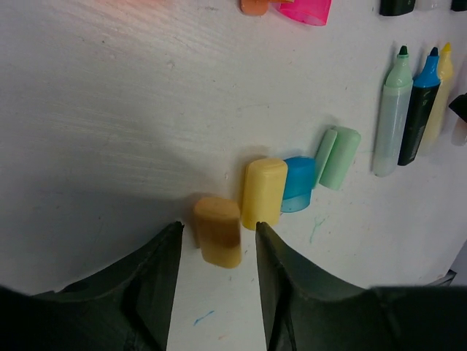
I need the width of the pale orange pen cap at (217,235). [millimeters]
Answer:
Approximately 23 mm.
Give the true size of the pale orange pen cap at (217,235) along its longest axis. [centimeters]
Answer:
Approximately 3.8 cm.
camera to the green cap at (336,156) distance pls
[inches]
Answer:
Approximately 7.1 in.
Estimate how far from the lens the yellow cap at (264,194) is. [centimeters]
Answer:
Approximately 15.3 cm.
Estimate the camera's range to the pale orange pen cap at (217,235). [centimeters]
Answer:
Approximately 14.8 cm.
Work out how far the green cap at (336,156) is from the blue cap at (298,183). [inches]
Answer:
Approximately 1.2 in.
